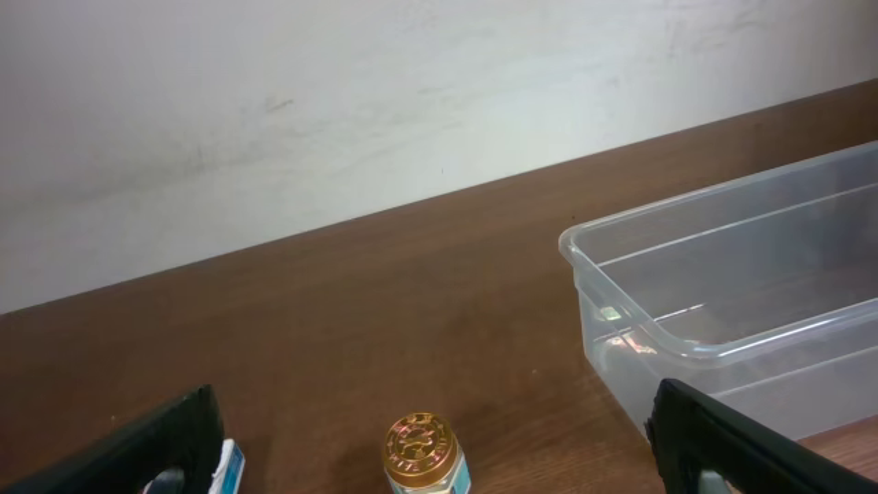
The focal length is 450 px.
What direction should the gripper shift laterally to get farther from the container located at (x=727, y=273)?
(A) right (B) left
-> B
To place the small gold-capped jar at the container located at (x=727, y=273), which direction across the image would it travel, left or right?
(A) right (B) left
-> A
What vertical direction in the picture is the container located at (x=727, y=273) from the small gold-capped jar, up or down?
(A) down (B) up
-> B
